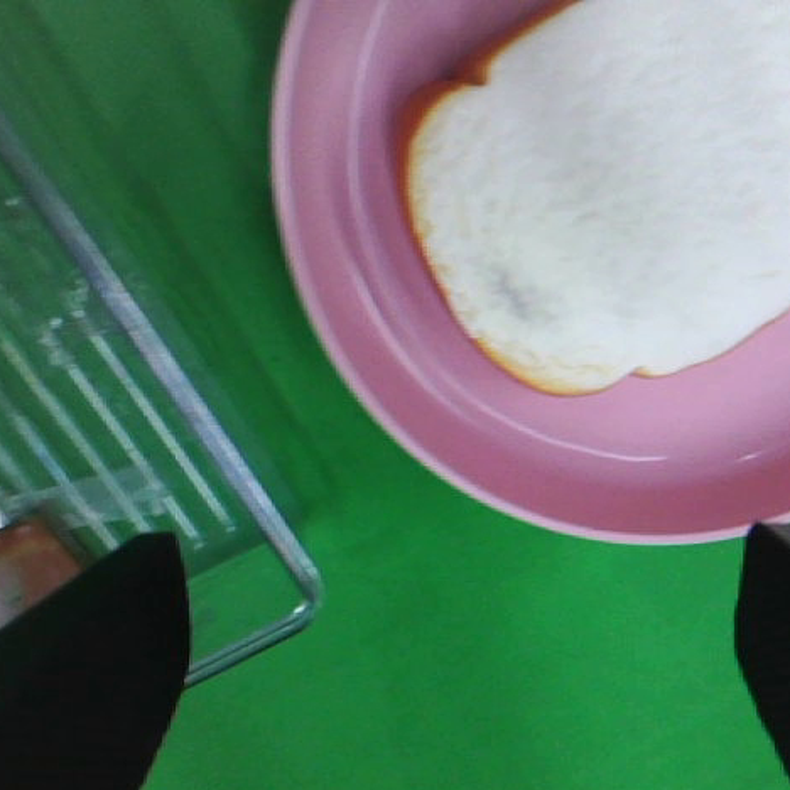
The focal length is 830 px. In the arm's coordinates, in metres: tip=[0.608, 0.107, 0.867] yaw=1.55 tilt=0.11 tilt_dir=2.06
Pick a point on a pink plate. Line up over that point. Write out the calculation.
Pink plate: at (789, 422)
Where the gripper would land: (414, 349)
Error right in the picture ~ 0.117 m
Error up in the picture ~ -0.027 m
Picture right, in the arm's axes = (cos(yaw), sin(yaw)) = (cos(1.55), sin(1.55)) = (0.021, 1.000)
Picture up, in the arm's axes = (-sin(yaw), cos(yaw)) = (-1.000, 0.021)
Move = error right * picture right + error up * picture up = 0.117 * (0.021, 1.000) + (-0.027) * (-1.000, 0.021) = (0.029, 0.116) m
New position = tip + move = (0.608, 0.107) + (0.029, 0.116) = (0.637, 0.223) m
Length of the move = sqrt(0.029**2 + 0.116**2) = 0.120 m
Lined up to begin with (within 0.02 m)? 0.120 >= 0.02, so no
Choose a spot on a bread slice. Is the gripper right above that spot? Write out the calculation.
Bread slice: at (638, 176)
Where the gripper would land: (414, 349)
Error right in the picture ~ 0.057 m
Error up in the picture ~ 0.049 m
Picture right, in the arm's axes = (cos(yaw), sin(yaw)) = (cos(1.55), sin(1.55)) = (0.021, 1.000)
Picture up, in the arm's axes = (-sin(yaw), cos(yaw)) = (-1.000, 0.021)
Move = error right * picture right + error up * picture up = 0.057 * (0.021, 1.000) + 0.049 * (-1.000, 0.021) = (-0.048, 0.058) m
New position = tip + move = (0.608, 0.107) + (-0.048, 0.058) = (0.560, 0.165) m
Length of the move = sqrt((-0.048)**2 + 0.058**2) = 0.075 m
Lined up (within 0.02 m)? 0.075 >= 0.02, so no
